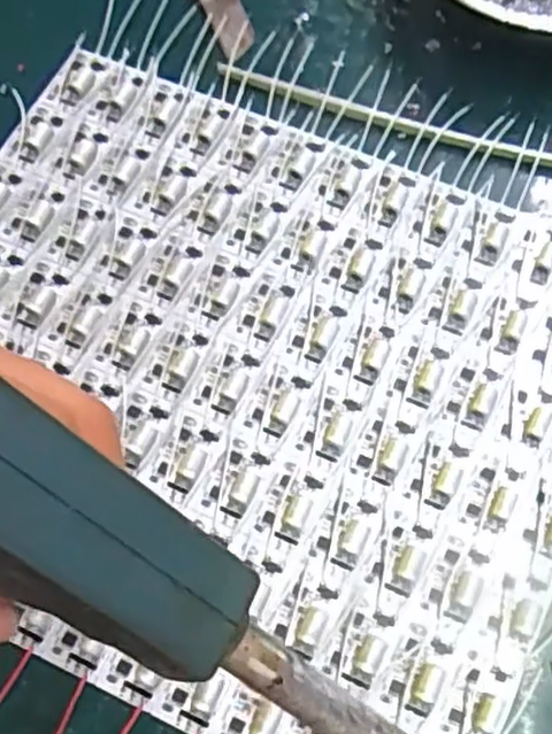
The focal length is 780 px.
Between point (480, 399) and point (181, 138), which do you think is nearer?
point (480, 399)

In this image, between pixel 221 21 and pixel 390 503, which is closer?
pixel 390 503

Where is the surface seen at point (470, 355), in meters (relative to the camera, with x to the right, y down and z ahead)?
(0.078, -0.004, 0.307)

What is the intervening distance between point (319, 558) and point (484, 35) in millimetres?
253

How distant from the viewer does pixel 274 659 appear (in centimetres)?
17.7

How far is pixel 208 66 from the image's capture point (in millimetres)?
383

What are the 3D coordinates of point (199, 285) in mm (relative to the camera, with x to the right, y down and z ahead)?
(-31, -32, 328)

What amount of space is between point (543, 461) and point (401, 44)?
0.699 ft

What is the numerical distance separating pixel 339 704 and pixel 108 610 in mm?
69

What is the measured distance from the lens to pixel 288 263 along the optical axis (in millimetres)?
329

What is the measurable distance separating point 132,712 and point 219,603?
0.131 meters

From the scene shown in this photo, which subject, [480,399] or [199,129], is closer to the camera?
[480,399]

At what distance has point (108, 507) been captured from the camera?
0.151 m

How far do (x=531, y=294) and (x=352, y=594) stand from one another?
0.468 feet

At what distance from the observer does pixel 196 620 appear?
0.157 m

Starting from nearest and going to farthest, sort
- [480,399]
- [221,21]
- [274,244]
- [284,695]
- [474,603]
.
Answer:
[284,695]
[474,603]
[480,399]
[274,244]
[221,21]

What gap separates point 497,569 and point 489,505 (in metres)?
0.023

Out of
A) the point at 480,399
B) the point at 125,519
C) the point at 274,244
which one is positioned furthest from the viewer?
the point at 274,244

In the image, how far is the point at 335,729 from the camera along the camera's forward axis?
186 mm

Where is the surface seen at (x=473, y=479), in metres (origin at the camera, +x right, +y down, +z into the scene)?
(0.075, 0.043, 0.287)

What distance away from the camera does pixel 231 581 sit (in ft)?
0.540

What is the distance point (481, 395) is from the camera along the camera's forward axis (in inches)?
11.58

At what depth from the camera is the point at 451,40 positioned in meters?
0.375
